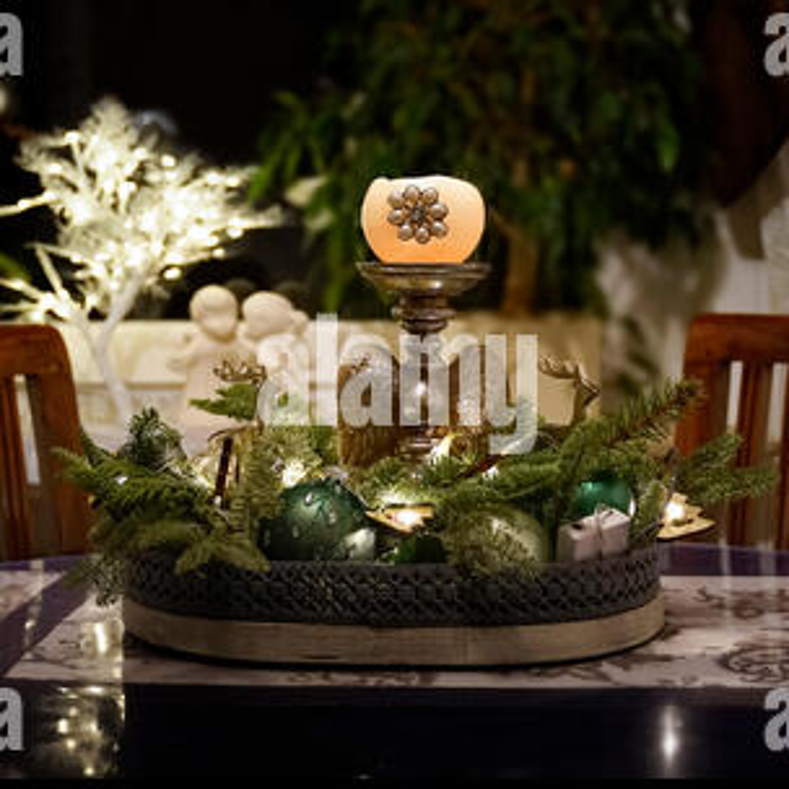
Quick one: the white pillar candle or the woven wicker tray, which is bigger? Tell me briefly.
The woven wicker tray, I'd say.

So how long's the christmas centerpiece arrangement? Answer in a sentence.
My estimate is 0.5 m.

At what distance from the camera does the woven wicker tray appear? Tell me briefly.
Roughly 1.6 m.

